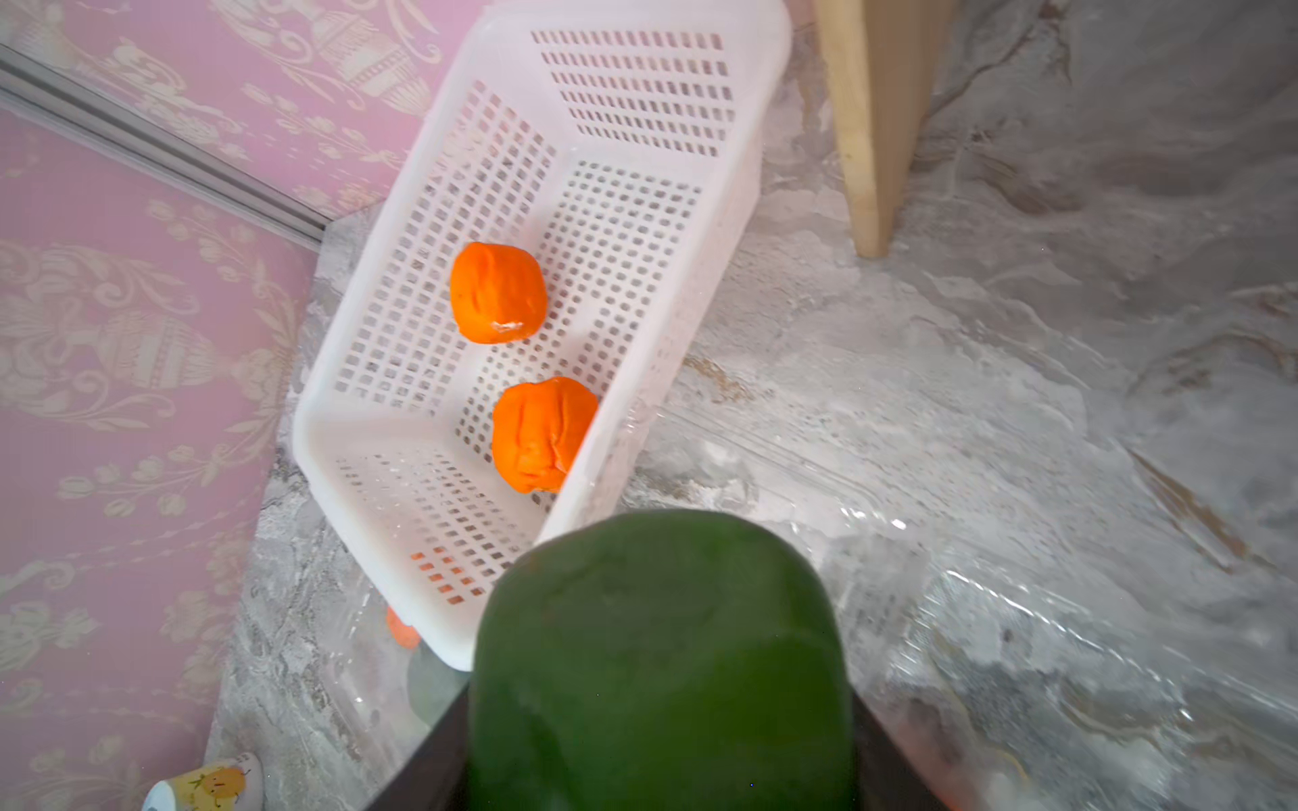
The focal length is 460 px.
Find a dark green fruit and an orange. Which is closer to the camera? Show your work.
Dark green fruit: at (660, 688), depth: about 6.6 cm
Orange: at (497, 282), depth: about 32.5 cm
Depths: 6.6 < 32.5
Closer: dark green fruit
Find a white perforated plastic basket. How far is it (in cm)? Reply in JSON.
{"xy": [588, 150], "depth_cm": 39.7}
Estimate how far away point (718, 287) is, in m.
0.32
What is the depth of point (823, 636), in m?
0.07
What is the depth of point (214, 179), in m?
0.55
